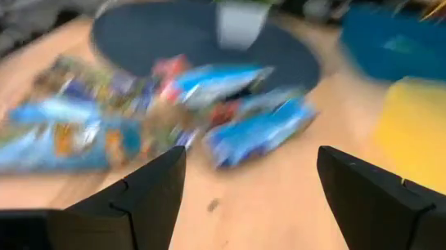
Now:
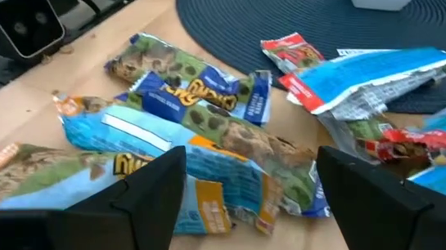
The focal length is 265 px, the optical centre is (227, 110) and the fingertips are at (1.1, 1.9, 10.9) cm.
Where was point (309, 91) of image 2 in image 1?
[180, 87]
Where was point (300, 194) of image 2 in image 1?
[169, 141]
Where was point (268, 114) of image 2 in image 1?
[152, 103]
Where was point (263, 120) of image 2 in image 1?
[149, 106]
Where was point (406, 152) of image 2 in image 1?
[228, 116]
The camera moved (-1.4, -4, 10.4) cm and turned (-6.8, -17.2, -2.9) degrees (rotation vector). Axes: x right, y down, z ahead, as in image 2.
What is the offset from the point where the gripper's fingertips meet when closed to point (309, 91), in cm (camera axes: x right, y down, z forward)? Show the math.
Same point in image 1: (180, 87)
Lens distortion: small
Corrected for the turn = (180, 87) rotated by (6.8, 17.2, 2.9) degrees = (262, 55)
Shift in x = 262 - 309 = -47 px
Pixels from centre = 262 - 227 = 35 px
Depth = (focal length × move right - pixels from centre × move ahead) / shift = (265 × (-1.4) - 35 × 10.4) / (-47) = (-371 - 364) / (-47) = -735 / (-47) = 15.6 cm
Right of the camera = (x - centre x) × depth / focal length = (309 - 227) × 15.6 / 265 = 4.8 cm
Down from the camera = (y - centre y) × depth / focal length = (91 - 110) × 15.6 / 265 = -1.1 cm
Offset = (right, down, depth) - fingertips = (4.8, -1.1, 15.6) - (1.1, 1.9, 10.9) = (3.7, -3.0, 4.7) cm
Would the fingertips close on that exact spot? no
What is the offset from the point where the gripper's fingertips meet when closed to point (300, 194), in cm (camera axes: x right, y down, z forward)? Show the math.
Same point in image 1: (169, 141)
Lens distortion: small
Corrected for the turn = (169, 141) rotated by (6.8, 17.2, 2.9) degrees = (249, 108)
Shift in y = 108 - 194 = -86 px
Pixels from centre = 108 - 110 = -2 px
Depth = (focal length × move down - pixels from centre × move ahead) / shift = (265 × (-4) - (-2) × 10.4) / (-86) = (-1060 - (-20.8)) / (-86) = -1039.2 / (-86) = 12.1 cm
Right of the camera = (x - centre x) × depth / focal length = (300 - 227) × 12.1 / 265 = 3.3 cm
Down from the camera = (y - centre y) × depth / focal length = (194 - 110) × 12.1 / 265 = 3.8 cm
Offset = (right, down, depth) - fingertips = (3.3, 3.8, 12.1) - (1.1, 1.9, 10.9) = (2.2, 1.9, 1.2) cm
Would the fingertips close on that exact spot? no
